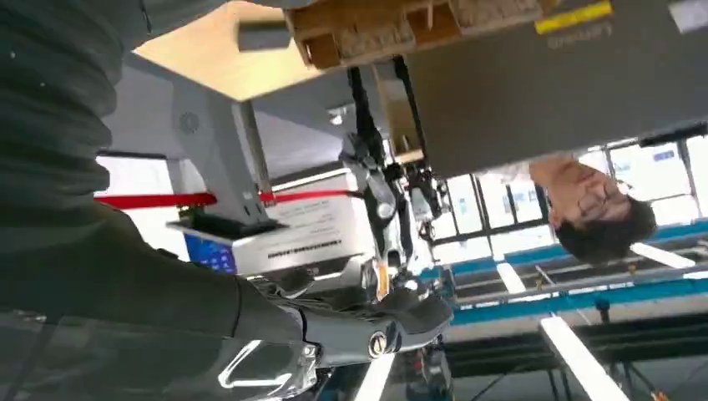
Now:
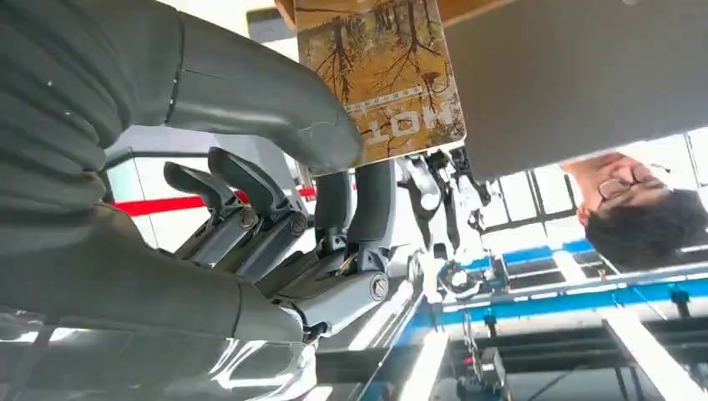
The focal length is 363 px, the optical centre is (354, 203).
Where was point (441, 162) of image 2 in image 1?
[396, 173]
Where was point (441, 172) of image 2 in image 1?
[396, 183]
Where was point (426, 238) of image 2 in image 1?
[380, 245]
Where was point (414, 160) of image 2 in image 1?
[372, 170]
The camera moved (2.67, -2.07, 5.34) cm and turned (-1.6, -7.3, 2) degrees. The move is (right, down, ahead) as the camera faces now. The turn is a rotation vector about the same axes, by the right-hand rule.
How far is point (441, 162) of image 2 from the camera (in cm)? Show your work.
In image 1: (396, 173)
Lens distortion: small
Corrected for the turn = (396, 173) rotated by (1.6, 7.3, -2) degrees = (443, 160)
Parallax in x = 443 - 441 = 2 px, too small to triangulate
Estimated depth ≈ 212.0 cm
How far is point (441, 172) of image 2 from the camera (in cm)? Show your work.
In image 1: (396, 183)
Lens distortion: small
Corrected for the turn = (396, 183) rotated by (1.6, 7.3, -2) degrees = (443, 170)
Parallax in x = 443 - 441 = 2 px, too small to triangulate
Estimated depth ≈ 211.1 cm
